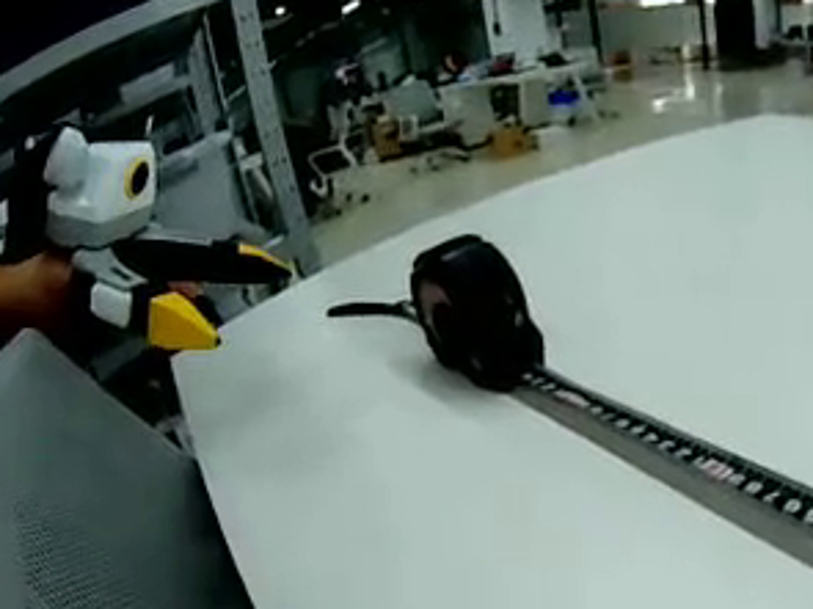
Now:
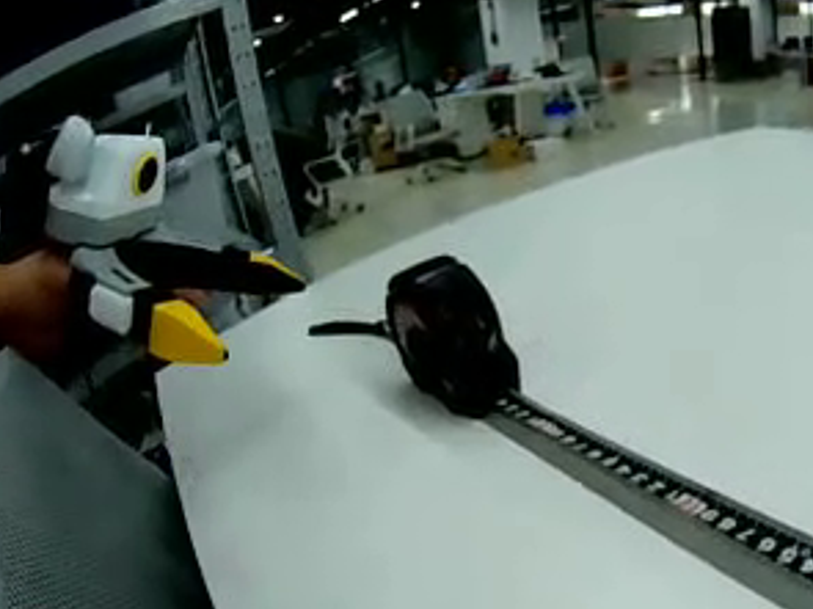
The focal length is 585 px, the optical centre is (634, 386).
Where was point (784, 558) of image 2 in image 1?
[809, 518]
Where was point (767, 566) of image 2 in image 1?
[793, 525]
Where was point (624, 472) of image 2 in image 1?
[651, 440]
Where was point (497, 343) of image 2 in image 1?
[523, 319]
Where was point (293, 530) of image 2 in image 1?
[321, 503]
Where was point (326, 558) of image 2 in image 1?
[356, 528]
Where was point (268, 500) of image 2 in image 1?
[294, 475]
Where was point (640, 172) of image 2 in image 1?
[651, 158]
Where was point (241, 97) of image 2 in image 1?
[249, 86]
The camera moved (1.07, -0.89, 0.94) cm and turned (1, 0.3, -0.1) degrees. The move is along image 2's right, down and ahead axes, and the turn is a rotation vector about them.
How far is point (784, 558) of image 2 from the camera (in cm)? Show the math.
In image 1: (809, 518)
Lens distortion: too large to triangulate
Depth by eye ≈ 21.6 cm
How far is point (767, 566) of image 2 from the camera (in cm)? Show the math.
In image 1: (793, 525)
Lens distortion: too large to triangulate
Depth by eye ≈ 21.5 cm
